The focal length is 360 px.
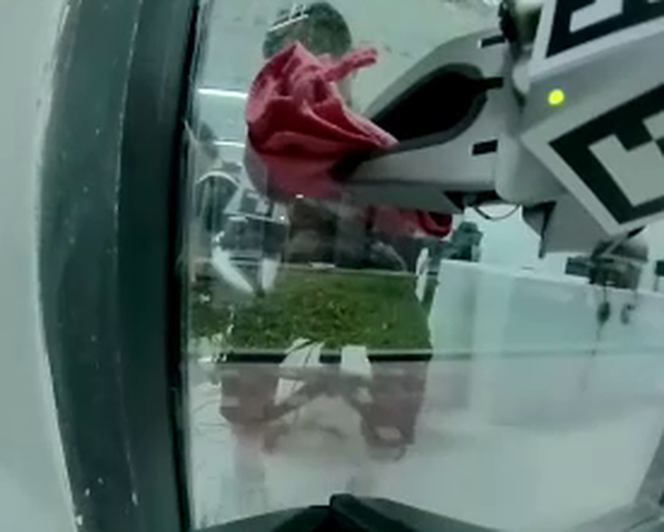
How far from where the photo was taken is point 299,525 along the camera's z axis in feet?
0.257

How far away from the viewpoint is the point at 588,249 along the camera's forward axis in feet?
0.460

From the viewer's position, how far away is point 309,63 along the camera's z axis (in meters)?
0.178

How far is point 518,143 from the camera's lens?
13.2 cm

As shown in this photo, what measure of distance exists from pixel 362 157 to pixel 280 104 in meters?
0.049

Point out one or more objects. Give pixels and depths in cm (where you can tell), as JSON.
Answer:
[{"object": "pink cloth", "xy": [311, 114], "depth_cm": 18.0}, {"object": "window glass", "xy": [491, 364]}]

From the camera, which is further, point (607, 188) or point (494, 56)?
point (494, 56)

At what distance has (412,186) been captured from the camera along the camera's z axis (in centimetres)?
17.1

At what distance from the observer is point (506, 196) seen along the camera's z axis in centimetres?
13.4

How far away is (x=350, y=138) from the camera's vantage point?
0.612 feet

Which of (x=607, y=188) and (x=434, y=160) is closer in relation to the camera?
(x=607, y=188)

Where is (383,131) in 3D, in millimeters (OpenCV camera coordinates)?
(29, -75, 201)

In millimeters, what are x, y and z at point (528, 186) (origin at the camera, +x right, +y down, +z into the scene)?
(73, -31, 129)

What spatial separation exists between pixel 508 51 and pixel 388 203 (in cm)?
9.4

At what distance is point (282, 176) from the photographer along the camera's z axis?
0.207m

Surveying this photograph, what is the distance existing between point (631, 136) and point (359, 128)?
0.125 metres
